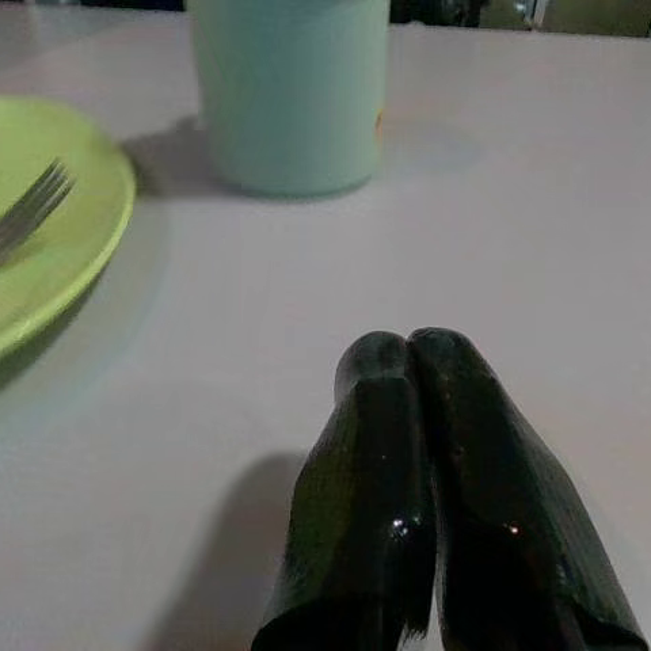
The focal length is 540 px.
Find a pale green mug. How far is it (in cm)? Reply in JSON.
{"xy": [292, 71], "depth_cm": 20.0}
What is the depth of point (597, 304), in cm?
18.5
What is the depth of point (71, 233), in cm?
18.5
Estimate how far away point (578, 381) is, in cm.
15.4
